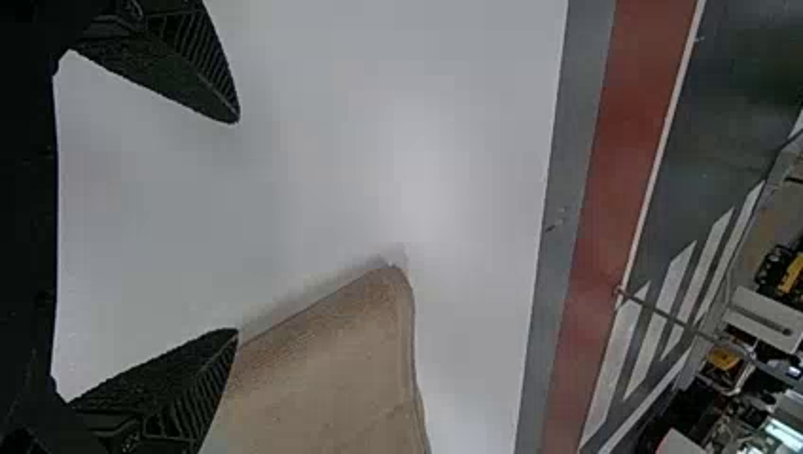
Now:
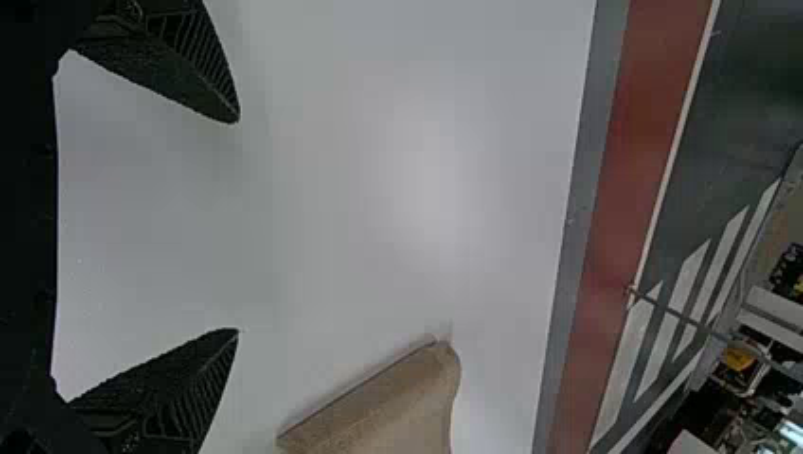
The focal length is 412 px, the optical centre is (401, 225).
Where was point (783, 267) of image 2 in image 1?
[767, 268]
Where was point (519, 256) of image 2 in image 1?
[497, 252]
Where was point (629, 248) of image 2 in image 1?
[617, 249]
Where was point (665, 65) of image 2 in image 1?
[651, 69]
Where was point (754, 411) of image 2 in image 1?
[741, 409]
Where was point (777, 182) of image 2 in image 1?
[761, 185]
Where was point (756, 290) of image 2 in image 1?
[741, 290]
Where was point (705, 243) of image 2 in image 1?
[691, 244]
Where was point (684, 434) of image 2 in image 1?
[672, 432]
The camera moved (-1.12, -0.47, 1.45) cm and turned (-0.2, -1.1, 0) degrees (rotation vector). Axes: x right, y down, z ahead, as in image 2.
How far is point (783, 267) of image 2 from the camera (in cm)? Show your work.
Same point in image 1: (767, 268)
Lens distortion: small
Without the rotation = (767, 268) rotated by (0.2, 1.1, 0) degrees = (781, 267)
Disparity in x = 781 - 783 = -2 px, too small to triangulate
Estimated depth ~ 652.7 cm
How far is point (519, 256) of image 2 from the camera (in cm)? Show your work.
Same point in image 1: (497, 252)
Lens distortion: small
Without the rotation = (497, 252) rotated by (0.2, 1.1, 0) degrees = (505, 251)
Disparity in x = 505 - 519 = -14 px
Pixels from centre = 505 - 401 = 104 px
Depth = (focal length * move right - pixels from centre * move ahead) / disparity = (412 * (-1.12) - 104 * 1.45) / (-14) = (-461.44 - 150.8) / (-14) = -612.24 / (-14) = 43.7 cm
